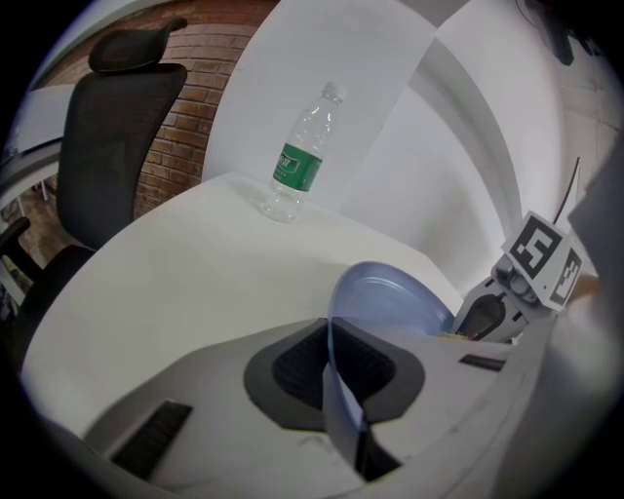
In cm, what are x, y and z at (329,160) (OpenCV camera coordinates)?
(2.5, -21.9, 33.9)

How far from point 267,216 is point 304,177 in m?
0.088

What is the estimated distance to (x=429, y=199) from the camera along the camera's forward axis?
613 millimetres

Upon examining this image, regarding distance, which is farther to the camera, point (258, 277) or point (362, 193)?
point (362, 193)

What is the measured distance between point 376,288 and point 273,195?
0.202 m

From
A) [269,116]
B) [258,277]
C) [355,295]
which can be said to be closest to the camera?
[258,277]

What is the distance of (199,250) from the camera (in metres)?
0.121

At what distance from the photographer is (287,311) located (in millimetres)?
124

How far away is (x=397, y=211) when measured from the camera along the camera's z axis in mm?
641

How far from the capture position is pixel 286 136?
29.6 cm

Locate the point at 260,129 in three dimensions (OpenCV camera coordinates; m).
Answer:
(-0.137, -0.277, 0.277)

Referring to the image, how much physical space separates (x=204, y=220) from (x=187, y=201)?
5.4 cm

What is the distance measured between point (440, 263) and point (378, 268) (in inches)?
43.70

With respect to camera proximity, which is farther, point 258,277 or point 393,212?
point 393,212

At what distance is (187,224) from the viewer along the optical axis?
13.5 cm

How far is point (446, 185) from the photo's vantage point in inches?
22.56

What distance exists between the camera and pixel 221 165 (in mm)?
309

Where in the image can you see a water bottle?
(297, 161)
